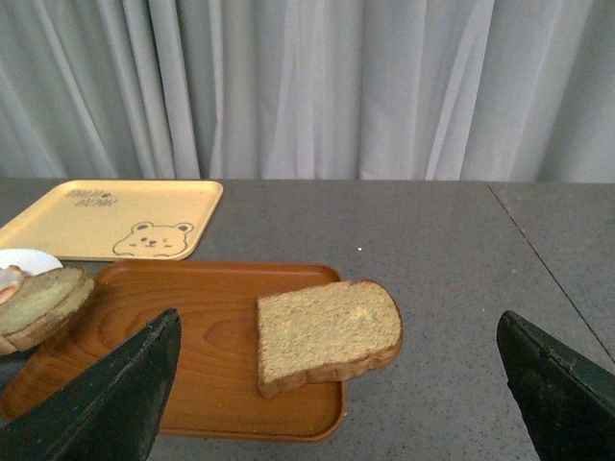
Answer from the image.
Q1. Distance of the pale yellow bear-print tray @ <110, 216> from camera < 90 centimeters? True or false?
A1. True

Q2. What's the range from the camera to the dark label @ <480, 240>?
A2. Can't see any dark label

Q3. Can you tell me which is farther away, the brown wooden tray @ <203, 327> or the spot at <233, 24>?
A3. The spot at <233, 24>

